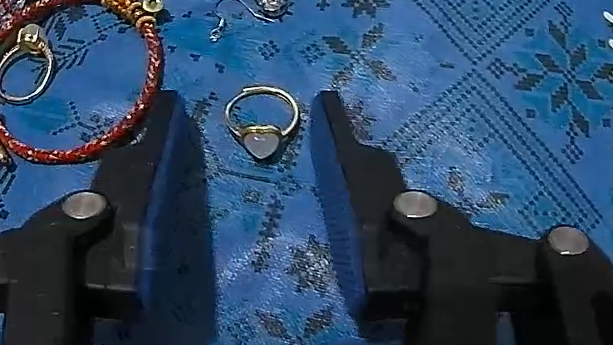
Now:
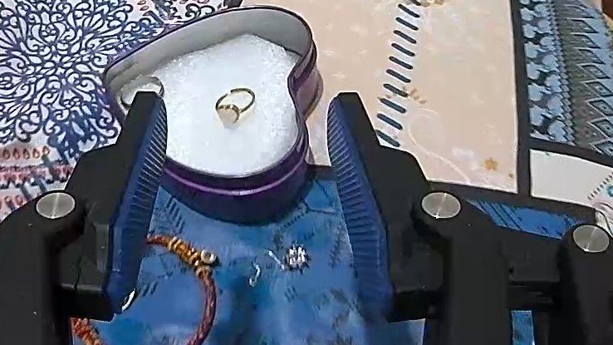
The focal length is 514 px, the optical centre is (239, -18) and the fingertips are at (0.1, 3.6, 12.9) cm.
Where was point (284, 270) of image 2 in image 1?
[257, 18]
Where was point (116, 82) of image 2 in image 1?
out of view
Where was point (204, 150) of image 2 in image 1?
out of view
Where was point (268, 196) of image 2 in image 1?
out of view
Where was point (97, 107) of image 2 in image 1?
out of view
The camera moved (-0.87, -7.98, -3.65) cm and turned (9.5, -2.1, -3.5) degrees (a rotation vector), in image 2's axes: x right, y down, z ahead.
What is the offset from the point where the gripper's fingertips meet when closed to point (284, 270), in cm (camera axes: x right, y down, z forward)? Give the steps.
Same point in image 1: (257, 18)
Lens distortion: too large to triangulate
Estimated depth: about 18.0 cm
Right of the camera: about 1.8 cm
Down from the camera: about 11.4 cm
From the fingertips = (right, down, depth) - fingertips = (1.8, 11.4, 18.0) - (0.1, 3.6, 12.9) = (1.7, 7.8, 5.1) cm
Between the fingers? no
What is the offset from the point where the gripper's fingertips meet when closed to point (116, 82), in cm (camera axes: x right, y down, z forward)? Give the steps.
Same point in image 1: out of view, so can't triangulate
Estimated depth: about 23.4 cm
Right of the camera: about -5.8 cm
Down from the camera: about 4.7 cm
From the fingertips = (right, down, depth) - fingertips = (-5.8, 4.7, 23.4) - (0.1, 3.6, 12.9) = (-5.9, 1.1, 10.5) cm
Between the fingers? no
